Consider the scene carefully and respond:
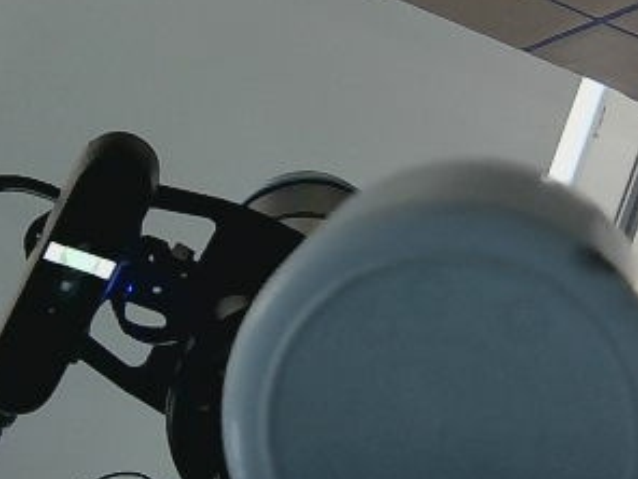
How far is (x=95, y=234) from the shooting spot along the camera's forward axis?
0.30m

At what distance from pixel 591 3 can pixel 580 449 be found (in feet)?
3.67

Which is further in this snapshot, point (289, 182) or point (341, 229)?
point (289, 182)

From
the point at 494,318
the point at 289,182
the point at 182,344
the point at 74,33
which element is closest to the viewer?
the point at 494,318

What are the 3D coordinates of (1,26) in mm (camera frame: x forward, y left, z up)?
(2423, 781, 523)

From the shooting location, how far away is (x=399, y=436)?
13.2cm

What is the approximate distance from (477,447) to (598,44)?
125.0cm

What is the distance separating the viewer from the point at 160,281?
12.40 inches

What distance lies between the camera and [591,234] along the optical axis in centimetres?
12.8

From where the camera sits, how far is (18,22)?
2.43m

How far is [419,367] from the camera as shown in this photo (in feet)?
0.43

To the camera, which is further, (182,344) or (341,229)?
(182,344)

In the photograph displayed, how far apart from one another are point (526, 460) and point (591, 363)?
1.5 cm

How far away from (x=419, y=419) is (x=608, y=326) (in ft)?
0.09

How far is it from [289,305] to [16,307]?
20.7cm

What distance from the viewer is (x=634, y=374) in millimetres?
127

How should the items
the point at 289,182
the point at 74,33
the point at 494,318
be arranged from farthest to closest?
the point at 74,33, the point at 289,182, the point at 494,318

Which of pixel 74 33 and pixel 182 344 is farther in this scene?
pixel 74 33

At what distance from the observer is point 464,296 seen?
0.419 ft

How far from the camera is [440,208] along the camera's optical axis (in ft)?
0.42

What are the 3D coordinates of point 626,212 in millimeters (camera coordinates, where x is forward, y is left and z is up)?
(1479, -443, 39)

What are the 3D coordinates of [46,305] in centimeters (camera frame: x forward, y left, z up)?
(31.2, 8.6, -2.1)

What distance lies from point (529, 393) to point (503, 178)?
0.091 feet
